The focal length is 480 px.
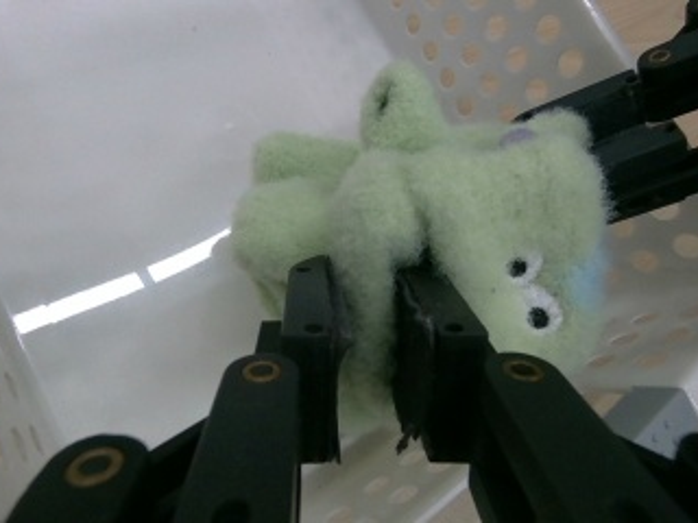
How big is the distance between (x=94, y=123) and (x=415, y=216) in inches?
5.59

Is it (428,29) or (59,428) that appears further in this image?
(428,29)

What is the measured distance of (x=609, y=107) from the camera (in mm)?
142

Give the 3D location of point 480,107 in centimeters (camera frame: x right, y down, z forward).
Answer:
(5.8, -6.8, 21.1)

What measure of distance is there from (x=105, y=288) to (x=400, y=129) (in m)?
0.114

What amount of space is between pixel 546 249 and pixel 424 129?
3.4 cm

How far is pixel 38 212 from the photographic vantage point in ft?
0.501

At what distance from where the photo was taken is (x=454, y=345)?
2.71 inches

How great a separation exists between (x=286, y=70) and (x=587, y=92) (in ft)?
0.402

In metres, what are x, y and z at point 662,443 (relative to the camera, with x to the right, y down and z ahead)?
(0.067, 0.039, 0.104)

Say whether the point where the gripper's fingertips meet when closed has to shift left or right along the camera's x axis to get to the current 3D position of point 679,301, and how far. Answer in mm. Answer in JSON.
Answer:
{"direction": "right", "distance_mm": 107}

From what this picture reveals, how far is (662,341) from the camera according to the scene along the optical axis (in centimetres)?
14.7

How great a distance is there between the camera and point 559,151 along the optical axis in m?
0.092

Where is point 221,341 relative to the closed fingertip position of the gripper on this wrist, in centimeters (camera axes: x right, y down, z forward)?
(-4.9, 2.0, 5.1)

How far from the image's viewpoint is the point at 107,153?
168 millimetres

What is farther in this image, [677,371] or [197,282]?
[197,282]

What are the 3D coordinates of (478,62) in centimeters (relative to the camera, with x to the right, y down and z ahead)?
(5.5, -8.5, 20.3)

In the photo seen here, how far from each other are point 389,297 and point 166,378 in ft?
0.329

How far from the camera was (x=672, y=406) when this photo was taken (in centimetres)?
11.8

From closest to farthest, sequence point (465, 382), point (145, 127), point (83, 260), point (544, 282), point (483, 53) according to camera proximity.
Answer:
1. point (465, 382)
2. point (544, 282)
3. point (83, 260)
4. point (145, 127)
5. point (483, 53)

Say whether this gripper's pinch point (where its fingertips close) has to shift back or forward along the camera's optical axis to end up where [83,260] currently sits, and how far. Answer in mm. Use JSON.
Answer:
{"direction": "forward", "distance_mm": 40}

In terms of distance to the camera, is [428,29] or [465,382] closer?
[465,382]

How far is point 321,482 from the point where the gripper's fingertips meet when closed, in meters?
0.083

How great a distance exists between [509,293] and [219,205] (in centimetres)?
12.2

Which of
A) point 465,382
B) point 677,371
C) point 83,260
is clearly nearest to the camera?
point 465,382

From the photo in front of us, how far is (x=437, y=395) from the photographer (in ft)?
0.233

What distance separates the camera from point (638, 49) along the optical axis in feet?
1.057
